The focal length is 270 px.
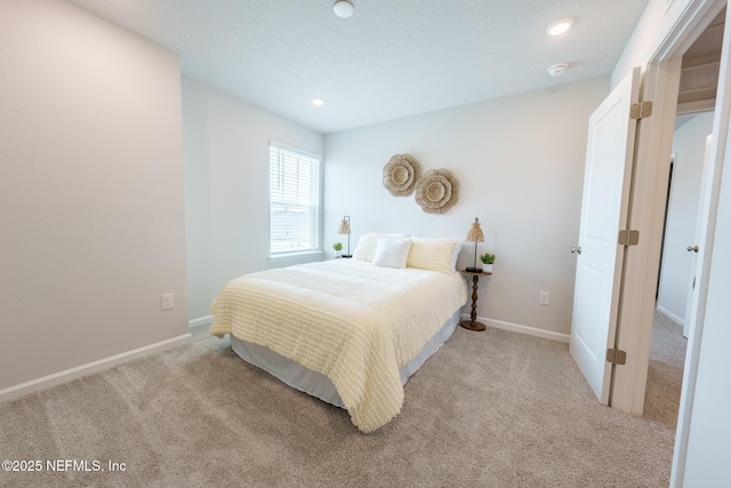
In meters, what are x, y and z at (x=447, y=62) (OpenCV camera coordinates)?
(0.69, -1.53, 2.25)

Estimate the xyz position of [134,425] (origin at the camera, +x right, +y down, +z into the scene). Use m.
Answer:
(-1.27, 1.00, 1.47)

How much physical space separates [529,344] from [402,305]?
5.31 ft

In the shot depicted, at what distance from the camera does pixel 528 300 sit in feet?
9.26

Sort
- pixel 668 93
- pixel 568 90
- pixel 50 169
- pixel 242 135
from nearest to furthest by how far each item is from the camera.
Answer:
1. pixel 668 93
2. pixel 50 169
3. pixel 568 90
4. pixel 242 135

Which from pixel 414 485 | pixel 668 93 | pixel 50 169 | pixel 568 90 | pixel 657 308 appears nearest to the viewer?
pixel 414 485

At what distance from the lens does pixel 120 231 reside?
6.72ft

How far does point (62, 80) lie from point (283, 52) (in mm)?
1477

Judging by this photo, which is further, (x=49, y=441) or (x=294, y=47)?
(x=294, y=47)

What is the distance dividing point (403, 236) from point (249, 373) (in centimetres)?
213

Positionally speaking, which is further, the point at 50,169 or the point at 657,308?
the point at 657,308

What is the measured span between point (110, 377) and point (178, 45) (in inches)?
102

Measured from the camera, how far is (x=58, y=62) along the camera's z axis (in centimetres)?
174

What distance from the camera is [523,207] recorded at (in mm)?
2811

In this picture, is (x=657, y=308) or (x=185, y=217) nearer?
(x=185, y=217)

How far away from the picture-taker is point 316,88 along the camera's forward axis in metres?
2.76

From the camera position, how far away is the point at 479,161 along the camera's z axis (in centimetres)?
302

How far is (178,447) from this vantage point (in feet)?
4.40

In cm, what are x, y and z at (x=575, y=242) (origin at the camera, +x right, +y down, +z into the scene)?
(204, -1, 261)

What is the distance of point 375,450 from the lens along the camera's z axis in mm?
1345

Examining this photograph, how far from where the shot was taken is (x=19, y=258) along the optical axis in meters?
1.67

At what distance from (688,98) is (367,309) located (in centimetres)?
313

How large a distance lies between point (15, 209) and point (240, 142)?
1.88 meters
